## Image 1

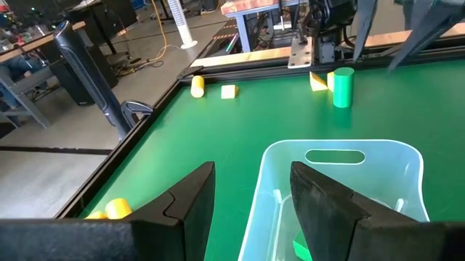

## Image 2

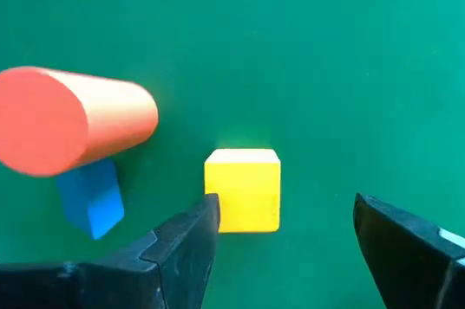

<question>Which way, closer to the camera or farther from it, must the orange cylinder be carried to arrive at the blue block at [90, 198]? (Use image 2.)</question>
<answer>Farther</answer>
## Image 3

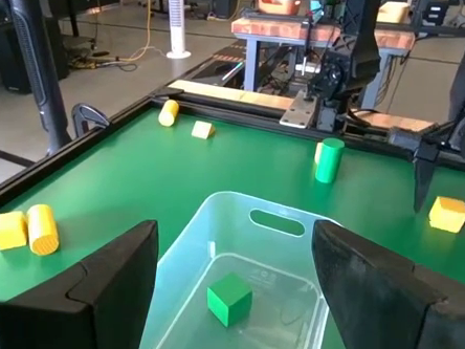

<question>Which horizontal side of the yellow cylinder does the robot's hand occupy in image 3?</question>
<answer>Right</answer>
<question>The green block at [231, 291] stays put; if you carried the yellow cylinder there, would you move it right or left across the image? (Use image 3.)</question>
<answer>Right</answer>
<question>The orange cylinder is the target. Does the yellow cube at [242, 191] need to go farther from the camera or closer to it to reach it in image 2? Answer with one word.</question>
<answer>Closer</answer>
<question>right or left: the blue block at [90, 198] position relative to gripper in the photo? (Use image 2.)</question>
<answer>Left</answer>
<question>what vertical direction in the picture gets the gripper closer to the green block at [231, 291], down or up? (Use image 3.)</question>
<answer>Down</answer>
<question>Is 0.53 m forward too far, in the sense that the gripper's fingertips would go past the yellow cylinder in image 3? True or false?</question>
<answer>True</answer>
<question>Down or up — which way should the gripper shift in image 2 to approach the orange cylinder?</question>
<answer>Up</answer>
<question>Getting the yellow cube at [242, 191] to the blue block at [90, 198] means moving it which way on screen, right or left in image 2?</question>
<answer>Left</answer>
